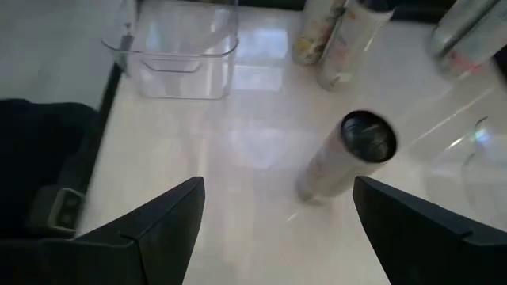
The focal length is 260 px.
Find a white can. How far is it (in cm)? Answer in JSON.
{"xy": [361, 20], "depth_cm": 32.8}
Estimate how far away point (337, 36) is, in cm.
37.3
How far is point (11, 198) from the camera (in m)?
0.323
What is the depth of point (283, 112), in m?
0.421
